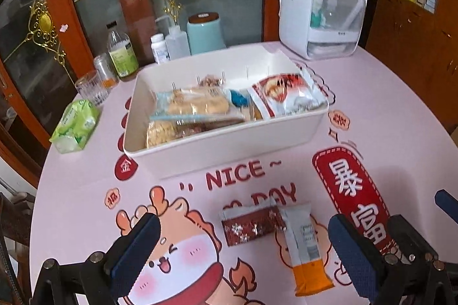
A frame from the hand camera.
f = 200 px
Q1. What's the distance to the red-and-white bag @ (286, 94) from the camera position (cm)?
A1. 29.2 cm

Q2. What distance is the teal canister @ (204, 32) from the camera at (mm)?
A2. 455 mm

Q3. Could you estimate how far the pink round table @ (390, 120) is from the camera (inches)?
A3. 15.2 in

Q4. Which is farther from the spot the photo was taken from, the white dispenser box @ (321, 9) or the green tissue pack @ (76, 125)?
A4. the white dispenser box

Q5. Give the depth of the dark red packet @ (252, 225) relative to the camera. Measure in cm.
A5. 25.6 cm

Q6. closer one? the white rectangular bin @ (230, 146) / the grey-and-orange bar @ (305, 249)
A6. the grey-and-orange bar

